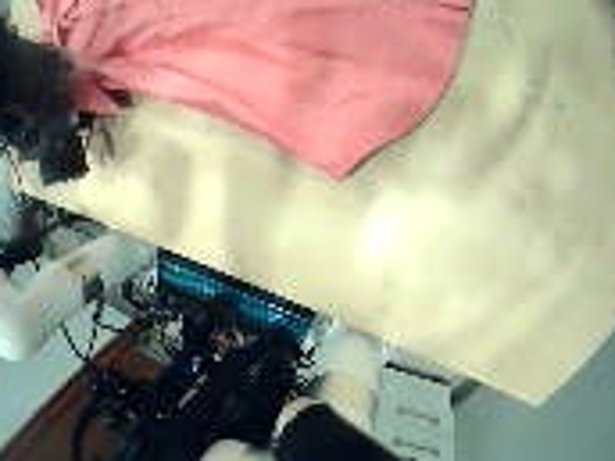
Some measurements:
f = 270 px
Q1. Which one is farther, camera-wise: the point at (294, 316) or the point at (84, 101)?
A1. It would be the point at (294, 316).

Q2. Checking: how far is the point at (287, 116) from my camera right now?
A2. The point at (287, 116) sits about 28.5 centimeters away.

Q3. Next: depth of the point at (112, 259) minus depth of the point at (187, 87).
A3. Close to 10.8 centimeters.

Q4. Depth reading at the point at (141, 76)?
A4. 28.2 centimeters.

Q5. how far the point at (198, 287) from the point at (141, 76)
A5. My estimate is 36.0 centimeters.

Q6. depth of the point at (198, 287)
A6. Estimated at 47.0 centimeters.

